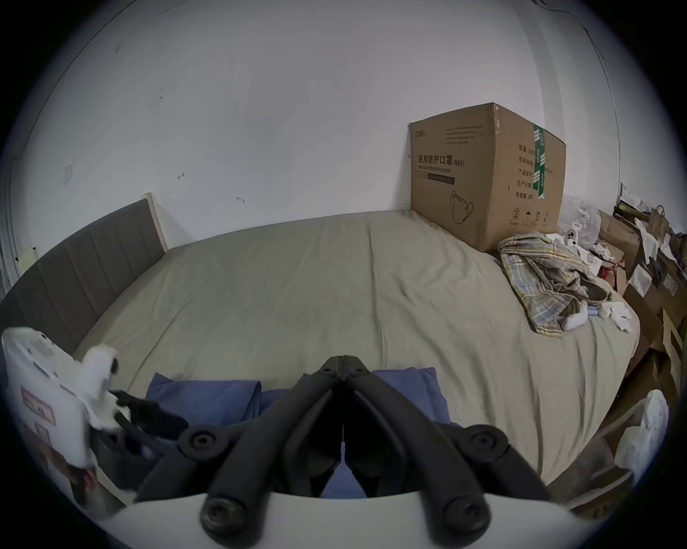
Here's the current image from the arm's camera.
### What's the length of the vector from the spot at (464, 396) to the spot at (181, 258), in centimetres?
That's roughly 110.9 centimetres.

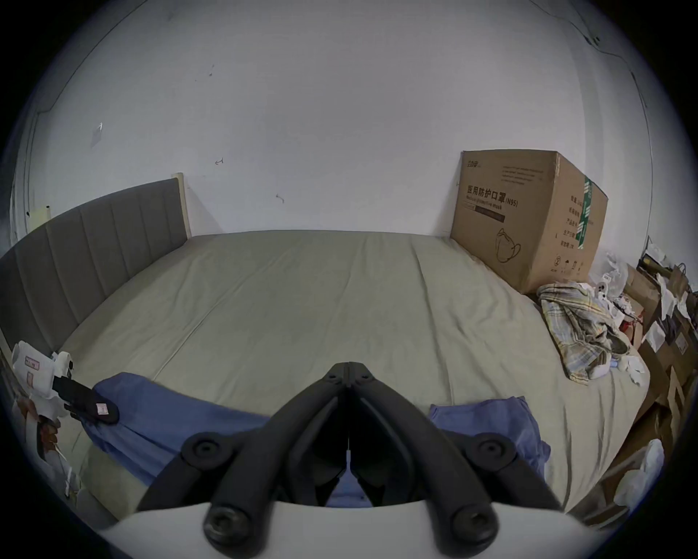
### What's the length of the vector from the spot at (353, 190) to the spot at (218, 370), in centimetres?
That's roughly 92.3 centimetres.

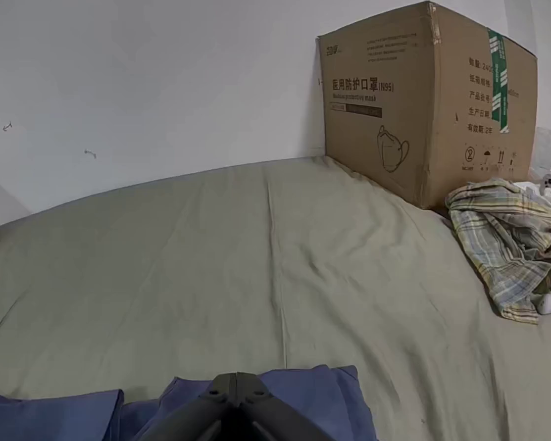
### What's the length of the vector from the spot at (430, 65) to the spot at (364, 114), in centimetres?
That's roughly 32.5 centimetres.

